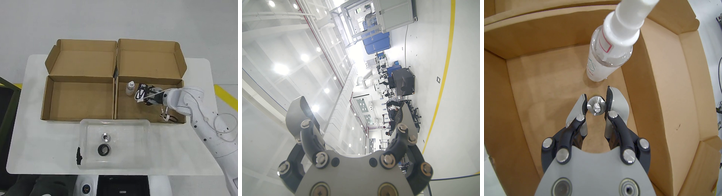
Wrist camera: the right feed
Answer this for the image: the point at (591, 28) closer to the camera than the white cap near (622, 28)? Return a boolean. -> False
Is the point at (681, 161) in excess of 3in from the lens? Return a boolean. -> True
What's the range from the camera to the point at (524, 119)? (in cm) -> Approximately 14.7cm.
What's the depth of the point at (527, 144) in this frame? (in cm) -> It's 14.6cm away.
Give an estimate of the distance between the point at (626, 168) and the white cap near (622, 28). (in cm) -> 8.5cm
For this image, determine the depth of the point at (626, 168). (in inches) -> About 2.0in from the camera.
